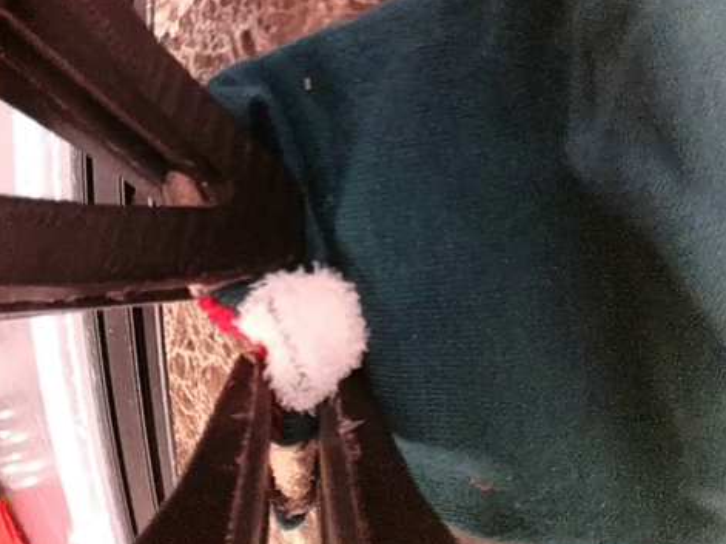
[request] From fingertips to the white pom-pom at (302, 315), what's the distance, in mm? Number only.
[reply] 15
